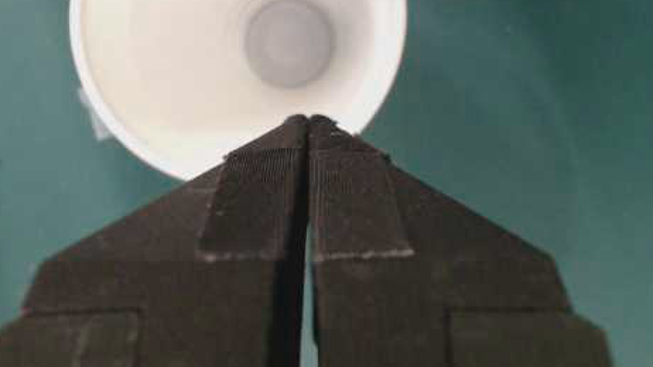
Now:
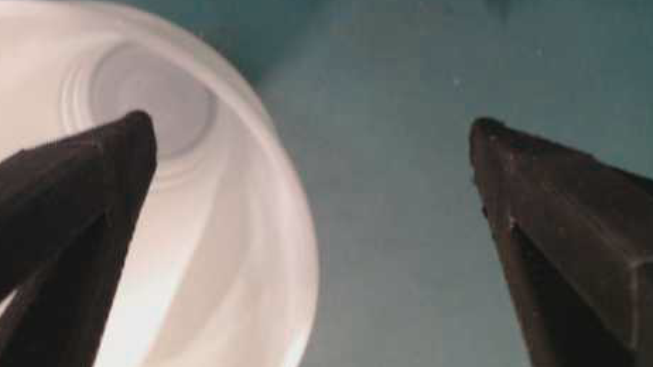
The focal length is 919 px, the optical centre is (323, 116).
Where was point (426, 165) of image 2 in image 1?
[483, 96]
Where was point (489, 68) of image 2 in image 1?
[529, 18]
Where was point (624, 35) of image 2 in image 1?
out of view
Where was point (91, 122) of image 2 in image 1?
[233, 59]
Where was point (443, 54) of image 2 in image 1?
[493, 7]
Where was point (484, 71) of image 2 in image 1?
[524, 20]
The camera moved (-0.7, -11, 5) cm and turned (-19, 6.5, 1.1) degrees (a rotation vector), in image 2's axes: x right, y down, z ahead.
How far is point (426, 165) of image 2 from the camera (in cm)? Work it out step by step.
Match in image 1: (483, 96)
Lens distortion: small
With the camera's turn undone = (483, 96) rotated by (19, -6.5, -1.1) degrees = (380, -223)
Disparity in y = -223 − 165 = -388 px
Pixels from centre = -223 − 116 = -339 px
Depth = (focal length × move down − pixels from centre × move ahead) / disparity = (919 × (-11) − (-339) × 5) / (-388) = (-10109 − (-1695)) / (-388) = -8414 / (-388) = 21.7 cm
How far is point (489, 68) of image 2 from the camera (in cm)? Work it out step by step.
Match in image 1: (529, 18)
Lens distortion: small
With the camera's turn undone = (529, 18) rotated by (19, -6.5, -1.1) degrees = (430, -312)
Disparity in y = -312 − 68 = -380 px
Pixels from centre = -312 − 116 = -428 px
Depth = (focal length × move down − pixels from centre × move ahead) / disparity = (919 × (-11) − (-428) × 5) / (-380) = (-10109 − (-2140)) / (-380) = -7969 / (-380) = 21.0 cm
